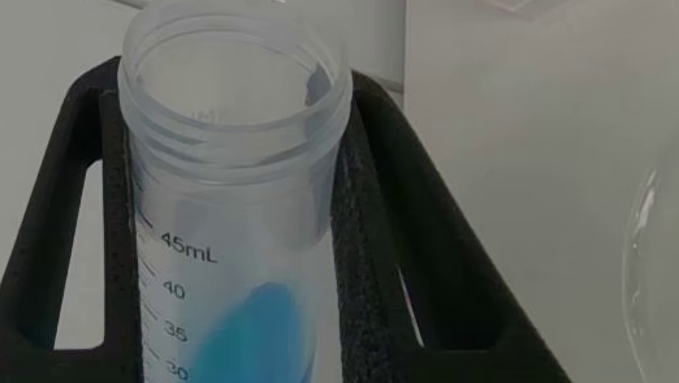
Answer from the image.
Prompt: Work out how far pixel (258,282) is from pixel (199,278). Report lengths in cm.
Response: ~0.8 centimetres

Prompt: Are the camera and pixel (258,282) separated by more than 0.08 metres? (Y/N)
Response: Y

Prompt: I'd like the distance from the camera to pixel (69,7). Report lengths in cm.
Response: ~37.6 centimetres

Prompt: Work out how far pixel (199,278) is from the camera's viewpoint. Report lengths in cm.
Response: ~11.9 centimetres

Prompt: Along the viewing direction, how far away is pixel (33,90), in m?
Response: ~0.357 metres

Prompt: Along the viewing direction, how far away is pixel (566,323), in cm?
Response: ~35.4 centimetres

